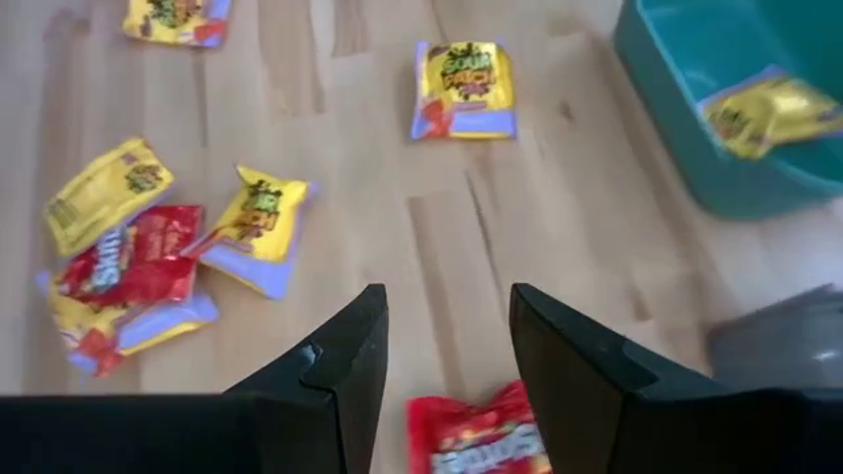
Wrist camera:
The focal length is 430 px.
For the fingertips to meet the yellow candy packet at <464, 70>, what sideways, vertical and forward/back shift is required?
a. right by 21 millimeters, up by 58 millimeters and forward by 225 millimeters b. left by 21 millimeters, down by 58 millimeters and forward by 225 millimeters c. right by 21 millimeters, down by 58 millimeters and forward by 225 millimeters d. left by 21 millimeters, up by 58 millimeters and forward by 225 millimeters
Answer: a
Fingertips to the shiny red packet at <129, 271>, what's the distance?
a. 1045 millimeters b. 225 millimeters c. 485 millimeters
Answer: b
move needed by the fingertips to reach the teal bin at <694, 45>, gripper frame
a. left by 198 millimeters, up by 77 millimeters and forward by 256 millimeters b. right by 198 millimeters, down by 77 millimeters and forward by 256 millimeters c. left by 198 millimeters, down by 77 millimeters and forward by 256 millimeters d. right by 198 millimeters, up by 77 millimeters and forward by 256 millimeters
Answer: d
